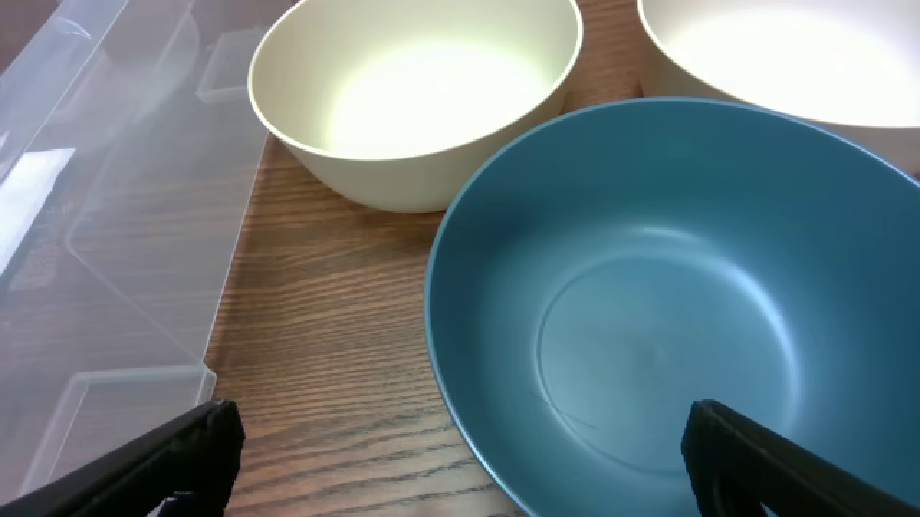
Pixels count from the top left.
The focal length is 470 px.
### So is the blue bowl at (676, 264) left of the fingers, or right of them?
Right.

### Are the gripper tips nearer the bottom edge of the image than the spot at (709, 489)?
No.

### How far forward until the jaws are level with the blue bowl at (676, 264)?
12.1 centimeters.

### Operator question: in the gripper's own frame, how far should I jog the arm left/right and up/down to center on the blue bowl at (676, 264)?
Right: 10.0 centimeters / down: 2.1 centimeters.

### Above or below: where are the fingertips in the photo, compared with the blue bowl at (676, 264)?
Below.

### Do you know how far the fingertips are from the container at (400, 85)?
25.0 centimeters.

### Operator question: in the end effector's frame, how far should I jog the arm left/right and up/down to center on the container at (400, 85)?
Left: 3.7 centimeters / up: 4.7 centimeters.

